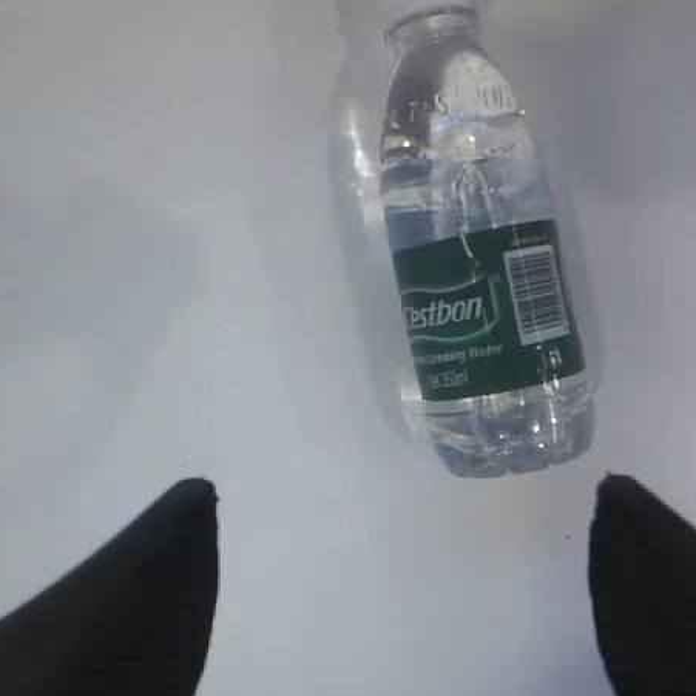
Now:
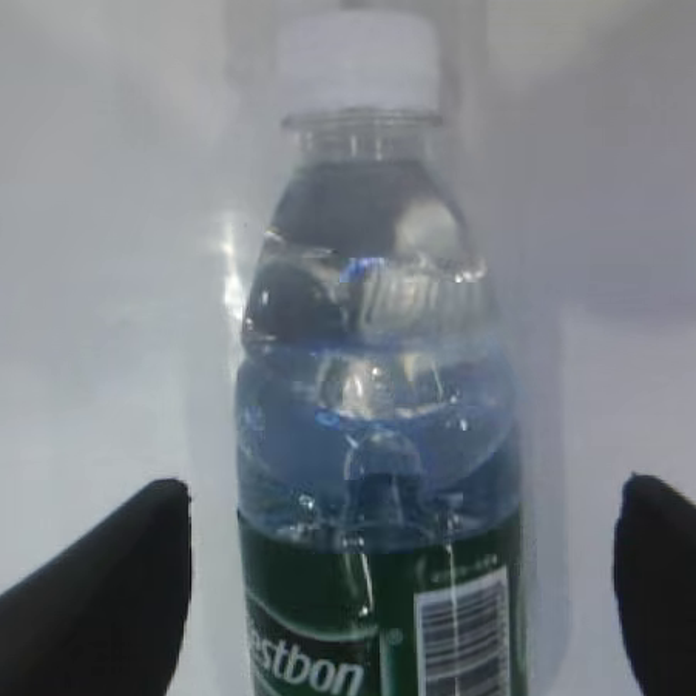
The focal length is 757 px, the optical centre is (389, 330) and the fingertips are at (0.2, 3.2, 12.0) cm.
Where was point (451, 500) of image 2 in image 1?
[513, 204]
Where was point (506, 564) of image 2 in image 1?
[552, 244]
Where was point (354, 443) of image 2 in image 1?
[454, 179]
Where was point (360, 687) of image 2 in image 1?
[481, 309]
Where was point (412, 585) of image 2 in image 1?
[501, 247]
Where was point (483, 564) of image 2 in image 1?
[538, 239]
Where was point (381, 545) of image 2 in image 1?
[479, 227]
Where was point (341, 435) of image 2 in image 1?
[447, 172]
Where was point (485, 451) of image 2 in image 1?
[527, 182]
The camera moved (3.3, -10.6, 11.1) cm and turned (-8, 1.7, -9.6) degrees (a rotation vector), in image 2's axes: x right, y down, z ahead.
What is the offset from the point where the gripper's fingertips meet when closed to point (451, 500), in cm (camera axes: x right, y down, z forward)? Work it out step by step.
In image 1: (513, 204)
Lens distortion: small
With the camera's turn undone = (513, 204) rotated by (8, -1.7, 9.6) degrees = (522, 115)
Parallax in y = 115 − 500 = -385 px
Pixels from centre = 115 − 330 = -215 px
Depth = (focal length × move down − pixels from centre × move ahead) / parallax = (757 × (-10.6) − (-215) × 11.1) / (-385) = (-8024.2 − (-2386.5)) / (-385) = -5637.7 / (-385) = 14.6 cm
Right of the camera = (x − centre x) × depth / focal length = (451 − 389) × 14.6 / 757 = 1.2 cm
Down from the camera = (y − centre y) × depth / focal length = (500 − 330) × 14.6 / 757 = 3.3 cm
Offset = (right, down, depth) − fingertips = (1.2, 3.3, 14.6) − (0.2, 3.2, 12.0) = (1.0, 0.1, 2.6) cm
Would closing now pinch that exact spot? no
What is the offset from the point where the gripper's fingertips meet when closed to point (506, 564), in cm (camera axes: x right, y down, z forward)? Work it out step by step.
In image 1: (552, 244)
Lens distortion: small
With the camera's turn undone = (552, 244) rotated by (8, -1.7, 9.6) degrees = (553, 163)
Parallax in y = 163 − 564 = -401 px
Pixels from centre = 163 − 330 = -167 px
Depth = (focal length × move down − pixels from centre × move ahead) / parallax = (757 × (-10.6) − (-167) × 11.1) / (-401) = (-8024.2 − (-1853.7)) / (-401) = -6170.5 / (-401) = 15.4 cm
Right of the camera = (x − centre x) × depth / focal length = (506 − 389) × 15.4 / 757 = 2.4 cm
Down from the camera = (y − centre y) × depth / focal length = (564 − 330) × 15.4 / 757 = 4.8 cm
Offset = (right, down, depth) − fingertips = (2.4, 4.8, 15.4) − (0.2, 3.2, 12.0) = (2.2, 1.6, 3.4) cm
Would closing now pinch that exact spot? no
